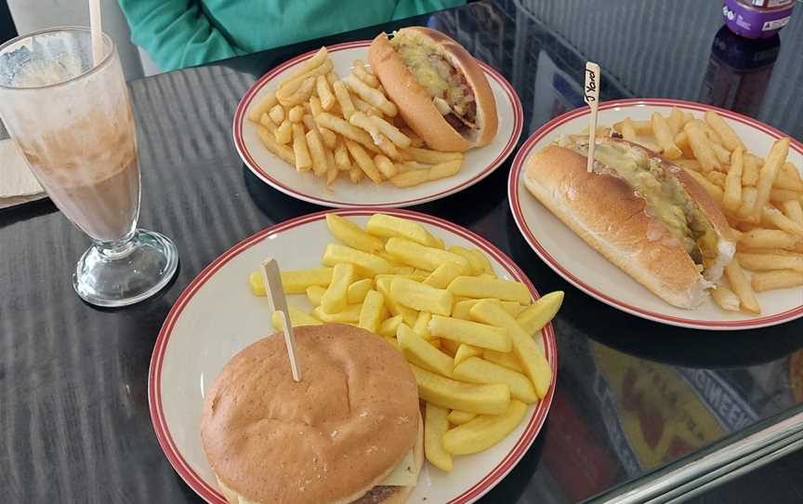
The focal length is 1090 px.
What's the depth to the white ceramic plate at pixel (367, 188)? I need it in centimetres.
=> 95.9
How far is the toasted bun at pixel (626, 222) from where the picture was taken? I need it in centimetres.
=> 86.7
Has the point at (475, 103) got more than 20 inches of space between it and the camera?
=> yes
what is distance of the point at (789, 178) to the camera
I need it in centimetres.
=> 91.3
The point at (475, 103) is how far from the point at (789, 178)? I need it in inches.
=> 11.1
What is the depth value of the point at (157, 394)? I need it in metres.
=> 0.772
